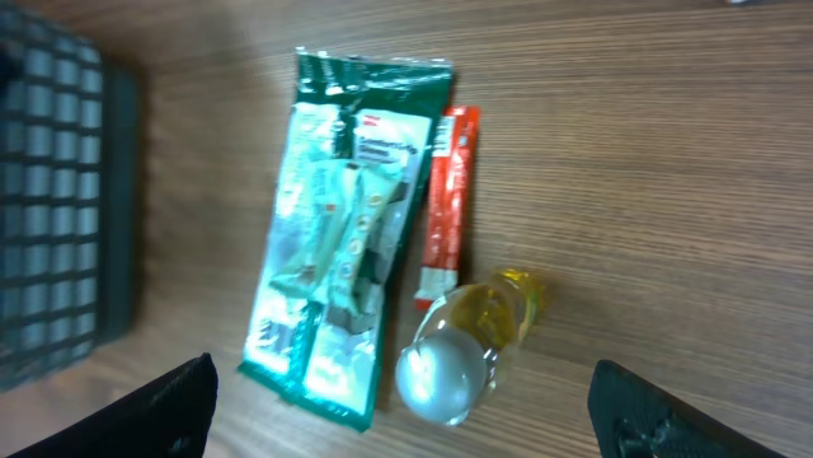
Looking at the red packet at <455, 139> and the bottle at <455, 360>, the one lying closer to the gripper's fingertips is the bottle.
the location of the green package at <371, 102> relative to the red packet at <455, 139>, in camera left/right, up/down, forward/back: 0.06 m left, 0.03 m up and 0.02 m forward
